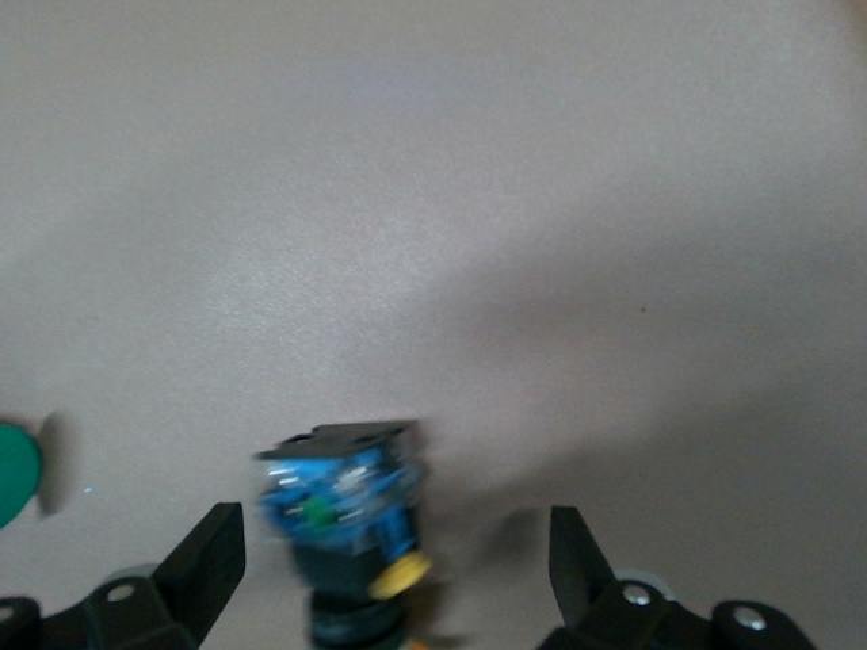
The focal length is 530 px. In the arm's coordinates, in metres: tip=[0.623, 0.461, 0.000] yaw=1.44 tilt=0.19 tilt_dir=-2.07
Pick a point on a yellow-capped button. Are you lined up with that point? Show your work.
Yellow-capped button: at (400, 576)
Spot straight below the gripper: (402, 517)
Gap right in the picture: about 0.004 m
Gap up in the picture: about -0.009 m
Picture right, in the arm's axes = (cos(yaw), sin(yaw)) = (cos(1.44), sin(1.44)) = (0.130, 0.991)
Picture up, in the arm's axes = (-sin(yaw), cos(yaw)) = (-0.991, 0.130)
Move = gap right * picture right + gap up * picture up = 0.004 * (0.130, 0.991) + (-0.009) * (-0.991, 0.130) = (0.009, 0.003) m
Target = tip + move = (0.623, 0.461) + (0.009, 0.003) = (0.632, 0.464) m
Distance to move = sqrt(0.009^2 + 0.003^2) = 0.009 m
Lined up (within 0.02 m)? 0.009 < 0.02, so yes
